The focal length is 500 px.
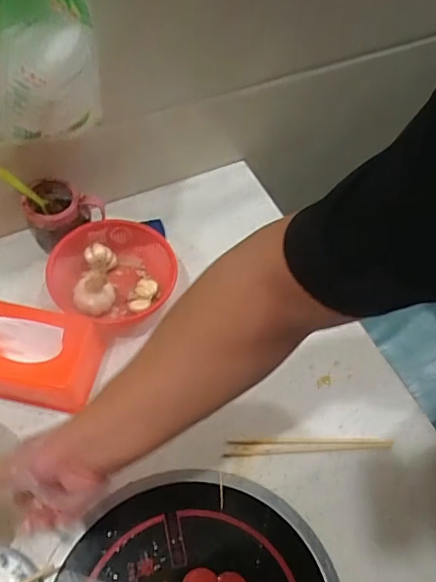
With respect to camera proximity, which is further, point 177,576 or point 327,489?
point 327,489

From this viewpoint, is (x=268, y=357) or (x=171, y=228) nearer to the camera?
(x=268, y=357)

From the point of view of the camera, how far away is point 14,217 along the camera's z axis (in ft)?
2.57

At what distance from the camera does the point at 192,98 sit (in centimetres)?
79.1

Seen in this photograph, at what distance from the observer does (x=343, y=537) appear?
1.893 ft

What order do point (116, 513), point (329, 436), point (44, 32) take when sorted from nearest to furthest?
point (44, 32) < point (116, 513) < point (329, 436)

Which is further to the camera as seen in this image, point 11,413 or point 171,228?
point 171,228

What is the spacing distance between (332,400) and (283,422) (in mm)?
83

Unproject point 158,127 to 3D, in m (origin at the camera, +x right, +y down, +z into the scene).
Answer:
(-0.094, -0.254, 0.830)

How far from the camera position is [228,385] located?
419 mm

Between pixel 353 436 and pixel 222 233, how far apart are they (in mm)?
385

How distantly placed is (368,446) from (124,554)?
341mm

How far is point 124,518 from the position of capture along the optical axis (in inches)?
23.44

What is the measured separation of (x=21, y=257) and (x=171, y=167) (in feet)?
1.06

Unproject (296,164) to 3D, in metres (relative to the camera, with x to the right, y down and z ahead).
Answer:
(0.170, -0.267, 1.113)

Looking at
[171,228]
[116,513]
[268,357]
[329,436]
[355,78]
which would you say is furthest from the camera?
[355,78]

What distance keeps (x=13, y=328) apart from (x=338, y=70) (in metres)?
0.67

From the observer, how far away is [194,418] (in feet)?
1.42

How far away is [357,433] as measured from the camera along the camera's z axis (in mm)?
662

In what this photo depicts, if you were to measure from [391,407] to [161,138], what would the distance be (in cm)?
56.2

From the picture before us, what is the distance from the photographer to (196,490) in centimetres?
61.4

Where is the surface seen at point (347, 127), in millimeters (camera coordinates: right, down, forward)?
(267, -331, 1071)

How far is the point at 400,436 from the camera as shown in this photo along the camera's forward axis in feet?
2.15
